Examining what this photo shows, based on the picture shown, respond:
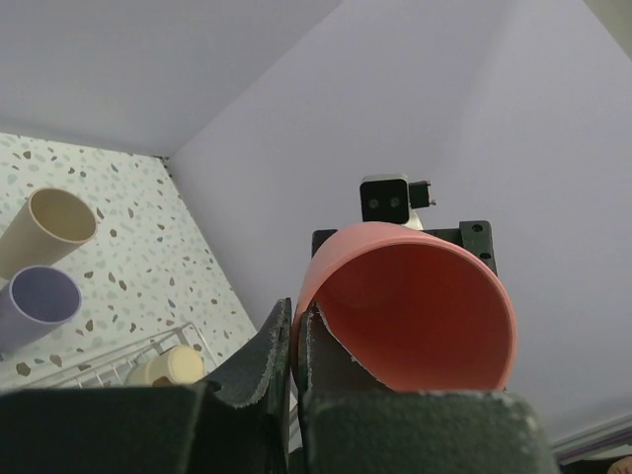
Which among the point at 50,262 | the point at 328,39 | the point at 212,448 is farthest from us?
the point at 328,39

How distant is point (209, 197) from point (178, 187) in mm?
107

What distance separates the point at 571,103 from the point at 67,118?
952mm

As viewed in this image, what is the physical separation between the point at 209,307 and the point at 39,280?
39.5 cm

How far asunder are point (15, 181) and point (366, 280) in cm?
67.6

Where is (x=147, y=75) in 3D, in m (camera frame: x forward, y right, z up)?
(0.739, -0.339, 0.319)

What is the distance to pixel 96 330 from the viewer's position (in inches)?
23.25

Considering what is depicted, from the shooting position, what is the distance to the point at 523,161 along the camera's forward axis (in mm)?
756

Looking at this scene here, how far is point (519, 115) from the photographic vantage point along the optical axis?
2.470ft

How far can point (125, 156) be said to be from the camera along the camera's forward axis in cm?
88.1

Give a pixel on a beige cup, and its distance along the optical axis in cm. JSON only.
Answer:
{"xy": [54, 222], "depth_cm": 53.8}

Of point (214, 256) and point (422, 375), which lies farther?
point (214, 256)

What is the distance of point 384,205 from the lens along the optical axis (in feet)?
1.120

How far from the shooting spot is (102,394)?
3.3 centimetres

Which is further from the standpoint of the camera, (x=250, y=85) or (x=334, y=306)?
(x=250, y=85)

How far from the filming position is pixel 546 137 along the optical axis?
73.9 cm

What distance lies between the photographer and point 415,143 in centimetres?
83.0

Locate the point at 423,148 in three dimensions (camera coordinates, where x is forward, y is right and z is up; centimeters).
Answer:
(82.4, 21.6, 19.6)
